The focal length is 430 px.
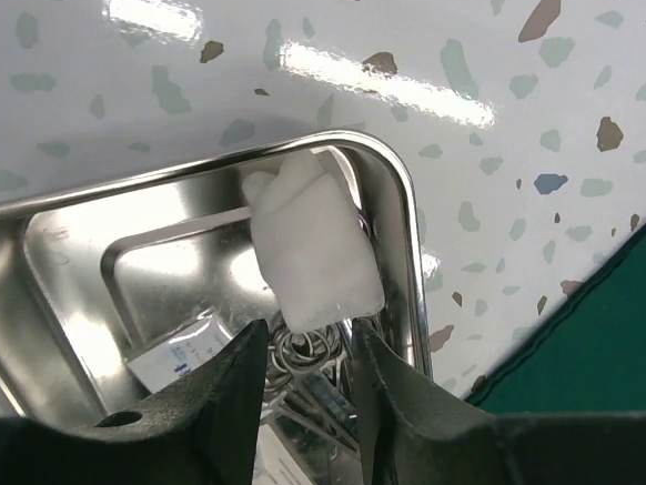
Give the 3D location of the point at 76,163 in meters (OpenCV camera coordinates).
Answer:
(-0.095, -0.030, 0.169)

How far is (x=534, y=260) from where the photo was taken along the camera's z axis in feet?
0.771

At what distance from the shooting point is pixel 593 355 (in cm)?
26.8

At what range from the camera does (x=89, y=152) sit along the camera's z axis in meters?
0.169

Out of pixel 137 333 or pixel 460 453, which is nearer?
pixel 460 453

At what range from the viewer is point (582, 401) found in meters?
0.282

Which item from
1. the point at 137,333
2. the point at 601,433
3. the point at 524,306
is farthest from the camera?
the point at 524,306

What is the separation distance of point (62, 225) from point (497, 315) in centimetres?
22.1

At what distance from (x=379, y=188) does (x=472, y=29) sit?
0.080 meters

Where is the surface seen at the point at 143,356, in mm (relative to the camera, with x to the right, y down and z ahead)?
(-83, 53, 199)

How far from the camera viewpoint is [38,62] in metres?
0.156

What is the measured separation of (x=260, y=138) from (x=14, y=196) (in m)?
0.097

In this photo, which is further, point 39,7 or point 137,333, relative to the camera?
point 137,333

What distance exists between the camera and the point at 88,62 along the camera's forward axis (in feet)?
0.521

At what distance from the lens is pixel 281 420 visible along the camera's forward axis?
0.758 feet

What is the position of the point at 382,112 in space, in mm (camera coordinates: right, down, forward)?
(26, -56, 188)

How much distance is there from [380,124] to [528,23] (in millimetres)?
79

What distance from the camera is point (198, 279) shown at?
0.640 ft

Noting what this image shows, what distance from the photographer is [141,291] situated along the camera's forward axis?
0.629ft

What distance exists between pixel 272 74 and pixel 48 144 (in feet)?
0.292

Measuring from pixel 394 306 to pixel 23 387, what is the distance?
0.147 m

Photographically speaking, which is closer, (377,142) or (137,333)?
(377,142)

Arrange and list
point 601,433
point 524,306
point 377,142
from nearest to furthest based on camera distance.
1. point 601,433
2. point 377,142
3. point 524,306
